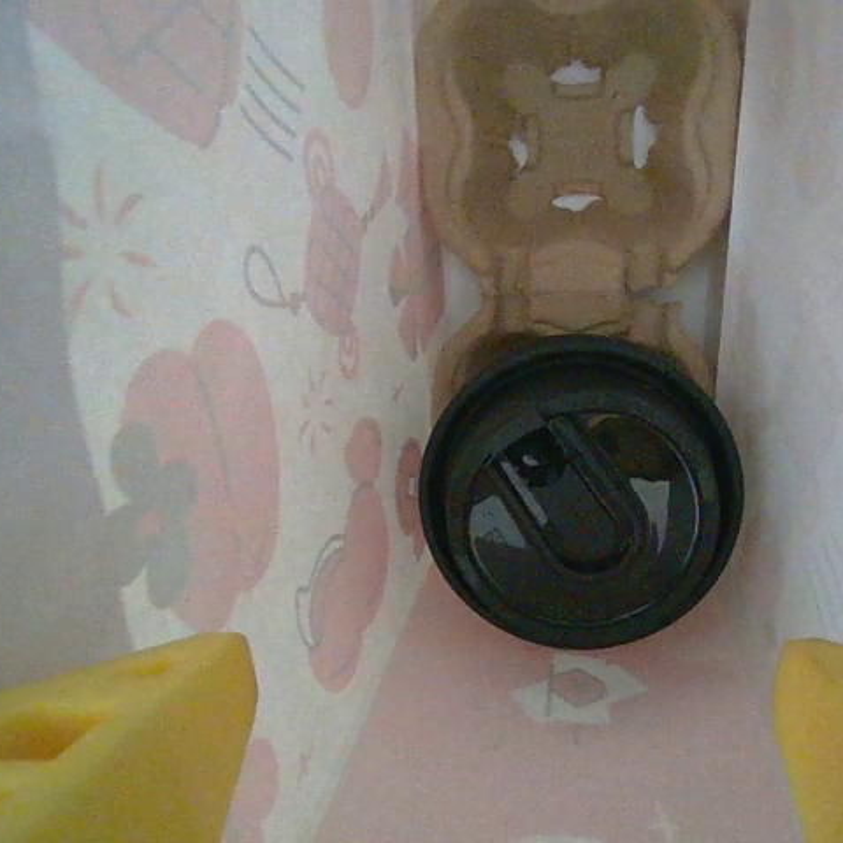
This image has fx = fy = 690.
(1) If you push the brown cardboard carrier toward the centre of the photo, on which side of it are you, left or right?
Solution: Right
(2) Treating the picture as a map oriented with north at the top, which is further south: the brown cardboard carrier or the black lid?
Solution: The black lid
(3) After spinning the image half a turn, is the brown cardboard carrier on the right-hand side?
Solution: No
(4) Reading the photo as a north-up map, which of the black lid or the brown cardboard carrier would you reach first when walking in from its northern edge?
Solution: The brown cardboard carrier
